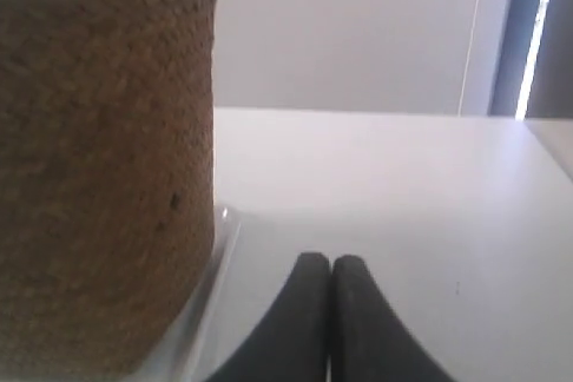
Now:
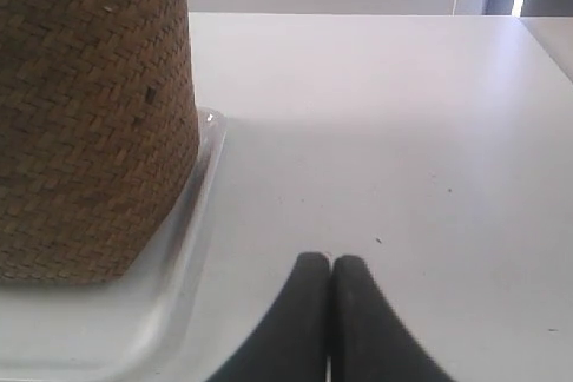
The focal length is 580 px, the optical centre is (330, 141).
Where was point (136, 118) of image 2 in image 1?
[160, 223]
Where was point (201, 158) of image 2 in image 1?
[214, 254]
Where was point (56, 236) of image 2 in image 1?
[76, 334]
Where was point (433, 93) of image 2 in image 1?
[439, 193]
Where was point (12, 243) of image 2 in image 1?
[35, 339]
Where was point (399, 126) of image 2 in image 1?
[405, 226]
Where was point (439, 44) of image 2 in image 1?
[446, 142]
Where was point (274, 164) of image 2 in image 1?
[283, 260]
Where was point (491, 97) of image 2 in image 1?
[495, 200]
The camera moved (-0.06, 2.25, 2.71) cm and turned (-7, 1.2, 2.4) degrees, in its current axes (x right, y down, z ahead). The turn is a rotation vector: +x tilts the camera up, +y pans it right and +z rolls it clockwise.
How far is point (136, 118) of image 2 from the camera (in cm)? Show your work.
In image 1: (160, 223)
Lens distortion: small
Corrected for the turn = (160, 223) rotated by (7, -1.2, -2.4) degrees = (151, 159)
Shift in y = 159 - 118 = 41 px
Pixels from centre = 159 - 141 = 18 px
Depth = (focal length * move down - pixels from centre * move ahead) / shift = (580 * 2.25 - 18 * 2.71) / 41 = (1305 - 48.78) / 41 = 1256.22 / 41 = 30.6 cm
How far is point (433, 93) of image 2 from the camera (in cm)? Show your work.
In image 1: (439, 193)
Lens distortion: small
Corrected for the turn = (439, 193) rotated by (7, -1.2, -2.4) degrees = (427, 118)
Shift in y = 118 - 93 = 25 px
Pixels from centre = 118 - 141 = -23 px
Depth = (focal length * move down - pixels from centre * move ahead) / shift = (580 * 2.25 - (-23) * 2.71) / 25 = (1305 - (-62.33)) / 25 = 1367.33 / 25 = 54.7 cm
